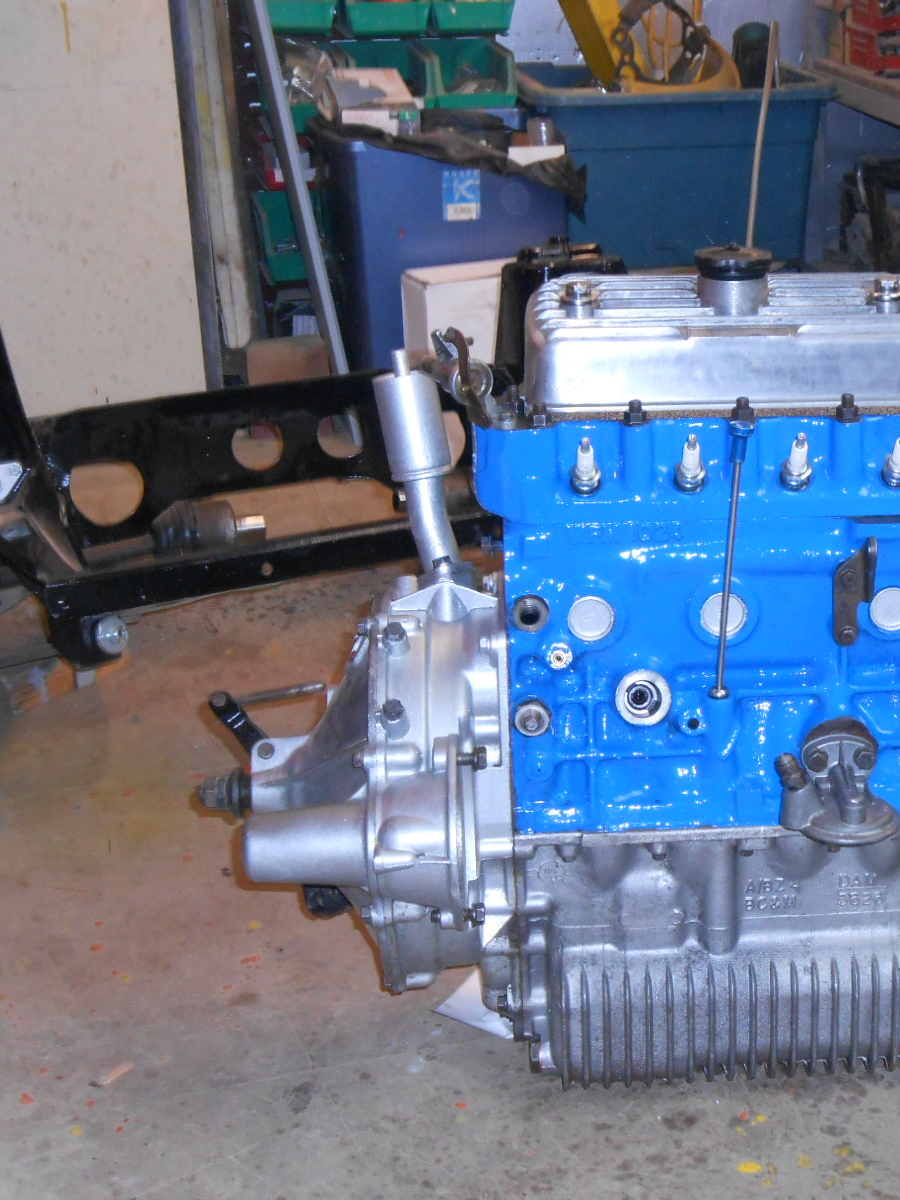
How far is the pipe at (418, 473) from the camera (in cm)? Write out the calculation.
Endpoints: (401, 349), (445, 572)
Physical size ≈ 17.0 cm
Apparent size = √((445 − 401)² + (572 − 349)²) = 227 px
Focal length ≈ 2030 px
Depth = focal length × physical size / apparent size = 2030 × 17.0 / 227 = 152.0 cm
